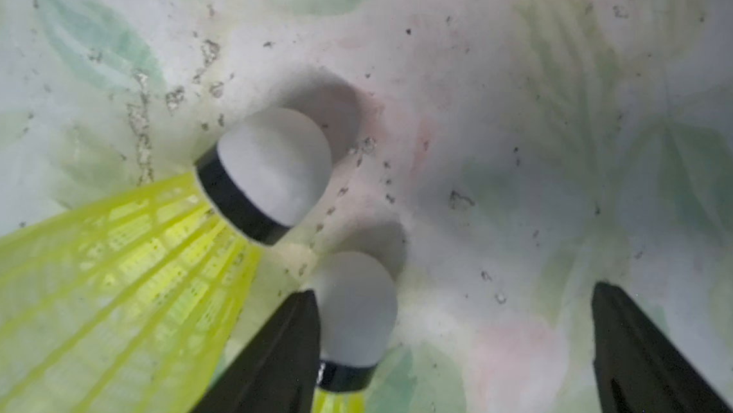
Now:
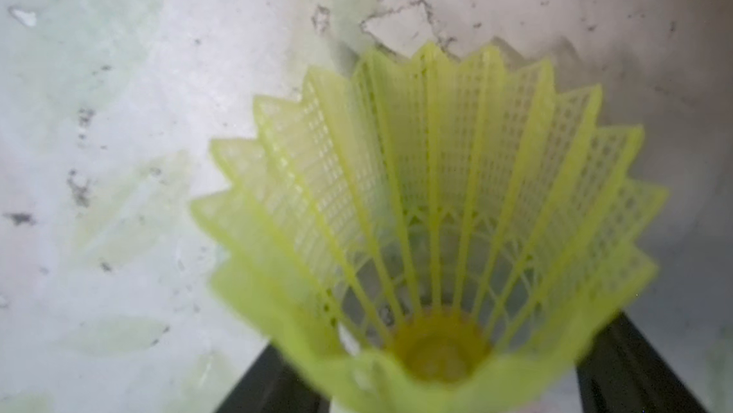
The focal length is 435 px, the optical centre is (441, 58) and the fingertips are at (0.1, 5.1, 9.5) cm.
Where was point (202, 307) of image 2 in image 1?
[51, 86]
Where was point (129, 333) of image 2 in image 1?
[2, 128]
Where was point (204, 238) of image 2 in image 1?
[31, 21]
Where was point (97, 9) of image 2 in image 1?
out of view
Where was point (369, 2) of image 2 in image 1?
out of view
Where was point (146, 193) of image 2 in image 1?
out of view
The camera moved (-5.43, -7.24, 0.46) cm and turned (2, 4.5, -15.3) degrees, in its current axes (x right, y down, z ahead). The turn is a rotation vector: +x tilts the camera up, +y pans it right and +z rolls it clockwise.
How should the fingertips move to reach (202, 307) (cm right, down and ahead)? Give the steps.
Match in image 1: (51, 86)
Lens distortion: small
Corrected for the turn = (51, 86) rotated by (-2, -4.5, 15.3) degrees = (-9, -13)
Shift in y = -13 - 307 = -320 px
Pixels from centre = -13 - 58 = -71 px
Depth = (focal length * move down - pixels from centre * move ahead) / shift = (435 * (-7.24) - (-71) * 0.46) / (-320) = (-3149.4 - (-32.66)) / (-320) = -3116.74 / (-320) = 9.7 cm
Right of the camera ≈ -5.4 cm
Down from the camera ≈ 5.2 cm
From the fingertips = (right, down, depth) - fingertips = (-5.4, 5.2, 9.7) - (0.1, 5.1, 9.5) = (-5.5, 0.1, 0.2) cm
Would closing now pinch that exact spot? no
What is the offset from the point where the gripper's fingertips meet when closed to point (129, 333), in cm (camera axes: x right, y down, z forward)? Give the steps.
Match in image 1: (2, 128)
Lens distortion: small
Corrected for the turn = (2, 128) rotated by (-2, -4.5, 15.3) degrees = (-79, 16)
Shift in y = 16 - 333 = -317 px
Pixels from centre = 16 - 58 = -42 px
Depth = (focal length * move down - pixels from centre * move ahead) / shift = (435 * (-7.24) - (-42) * 0.46) / (-317) = (-3149.4 - (-19.32)) / (-317) = -3130.08 / (-317) = 9.9 cm
Right of the camera ≈ -7.1 cm
Down from the camera ≈ 5.8 cm
From the fingertips = (right, down, depth) - fingertips = (-7.1, 5.8, 9.9) - (0.1, 5.1, 9.5) = (-7.2, 0.7, 0.4) cm
Would closing now pinch that exact spot? no
